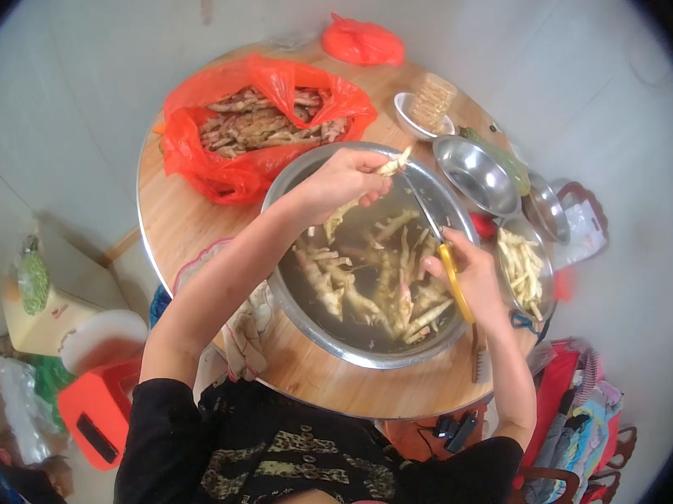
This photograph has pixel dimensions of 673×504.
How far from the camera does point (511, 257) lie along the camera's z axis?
49.8 centimetres

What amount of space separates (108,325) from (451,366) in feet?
2.875

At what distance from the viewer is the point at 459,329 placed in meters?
0.352

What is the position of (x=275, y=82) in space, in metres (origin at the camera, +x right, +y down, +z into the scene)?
(-0.102, -0.296, 0.371)

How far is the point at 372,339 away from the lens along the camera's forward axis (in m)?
0.342

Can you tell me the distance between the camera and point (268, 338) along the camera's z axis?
375 mm

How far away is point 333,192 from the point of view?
0.893 ft

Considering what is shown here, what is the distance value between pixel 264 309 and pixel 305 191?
204 mm

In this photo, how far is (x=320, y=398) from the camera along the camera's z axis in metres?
0.364

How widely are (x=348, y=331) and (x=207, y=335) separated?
0.601ft

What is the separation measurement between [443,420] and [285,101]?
986 mm

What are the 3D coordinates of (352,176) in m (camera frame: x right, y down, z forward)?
(0.017, -0.081, 0.272)

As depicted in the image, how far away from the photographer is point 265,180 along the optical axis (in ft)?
1.316

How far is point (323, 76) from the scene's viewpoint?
410 millimetres

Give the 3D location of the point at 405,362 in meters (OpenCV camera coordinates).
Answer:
(0.092, 0.144, 0.310)

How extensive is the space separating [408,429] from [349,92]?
0.904m

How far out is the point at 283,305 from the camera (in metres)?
0.303

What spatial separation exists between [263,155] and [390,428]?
0.799 m
